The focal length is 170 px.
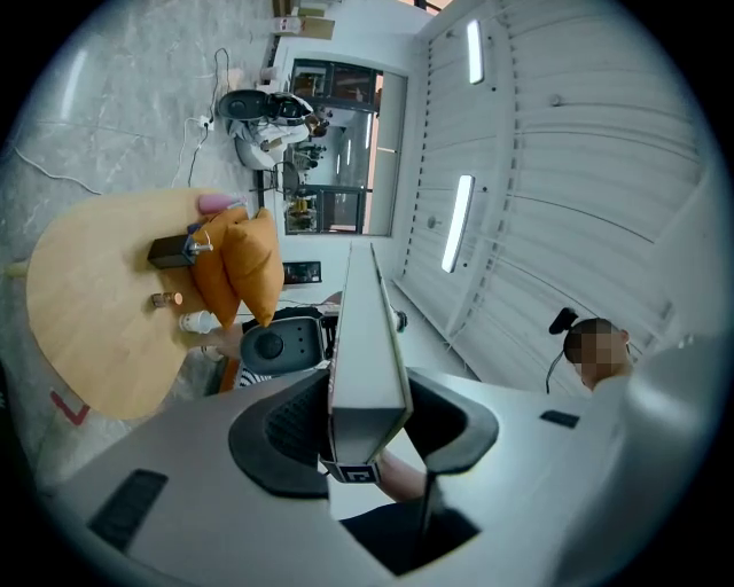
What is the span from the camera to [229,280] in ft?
1.688

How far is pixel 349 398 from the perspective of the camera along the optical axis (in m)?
0.080

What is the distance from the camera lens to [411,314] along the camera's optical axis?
3.031 m

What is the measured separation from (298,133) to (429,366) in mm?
3188

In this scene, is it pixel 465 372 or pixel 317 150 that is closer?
pixel 465 372

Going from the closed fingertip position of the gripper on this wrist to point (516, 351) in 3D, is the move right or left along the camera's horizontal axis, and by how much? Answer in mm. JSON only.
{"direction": "right", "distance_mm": 1747}

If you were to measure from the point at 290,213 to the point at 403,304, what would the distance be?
2853 millimetres

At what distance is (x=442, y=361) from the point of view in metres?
2.142

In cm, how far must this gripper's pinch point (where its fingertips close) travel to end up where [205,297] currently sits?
69.9

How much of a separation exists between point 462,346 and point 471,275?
1.016 m

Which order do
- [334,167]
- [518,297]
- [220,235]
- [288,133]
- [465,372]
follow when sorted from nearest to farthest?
[220,235]
[288,133]
[518,297]
[465,372]
[334,167]

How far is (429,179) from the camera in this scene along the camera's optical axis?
290.5 cm

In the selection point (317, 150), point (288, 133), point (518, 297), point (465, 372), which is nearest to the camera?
point (288, 133)

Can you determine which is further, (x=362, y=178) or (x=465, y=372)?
(x=362, y=178)

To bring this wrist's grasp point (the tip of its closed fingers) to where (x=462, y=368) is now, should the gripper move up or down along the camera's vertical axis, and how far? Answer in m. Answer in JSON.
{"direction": "down", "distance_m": 1.033}

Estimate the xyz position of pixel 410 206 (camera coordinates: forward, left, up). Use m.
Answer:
(3.461, -0.953, 1.747)

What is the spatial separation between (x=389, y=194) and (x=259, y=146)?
8.888 feet

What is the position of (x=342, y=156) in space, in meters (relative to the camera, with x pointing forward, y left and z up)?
(3.079, 0.482, 2.741)

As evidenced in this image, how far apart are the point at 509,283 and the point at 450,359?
49.78 inches

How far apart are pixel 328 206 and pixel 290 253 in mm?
1264

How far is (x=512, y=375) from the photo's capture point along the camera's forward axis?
158.2 cm

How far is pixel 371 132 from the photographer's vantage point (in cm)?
281.6

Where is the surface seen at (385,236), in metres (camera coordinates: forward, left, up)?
(3.669, -0.442, 1.121)

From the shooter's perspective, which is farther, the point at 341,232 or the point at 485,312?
the point at 341,232

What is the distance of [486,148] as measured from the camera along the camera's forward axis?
1.668 meters

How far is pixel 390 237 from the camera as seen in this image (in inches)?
144.21

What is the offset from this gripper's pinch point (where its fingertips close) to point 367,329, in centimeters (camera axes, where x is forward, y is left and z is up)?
(0.2, 0.7, 2.6)
